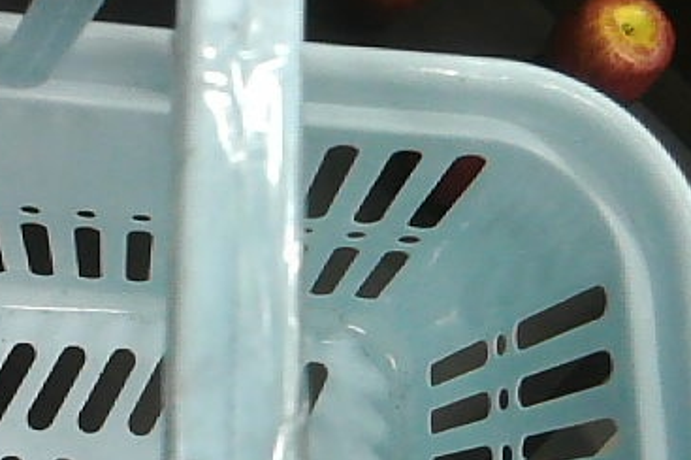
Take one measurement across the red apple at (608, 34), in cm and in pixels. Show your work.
Actual size ≈ 7.0 cm
Endpoints: (570, 14), (665, 65)
Size in the image = √((665 − 570)² + (65 − 14)²) = 108 px
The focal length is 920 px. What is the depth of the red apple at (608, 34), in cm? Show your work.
Distance from the camera = focal length × actual size ÷ size in the image = 920 × 7.0 ÷ 108 = 59.6 cm
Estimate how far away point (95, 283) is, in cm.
32.6
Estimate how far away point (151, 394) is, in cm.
33.3
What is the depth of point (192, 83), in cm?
10.0
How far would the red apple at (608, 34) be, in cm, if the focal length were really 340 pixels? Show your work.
Distance from the camera = focal length × actual size ÷ size in the image = 340 × 7.0 ÷ 108 = 22.0 cm
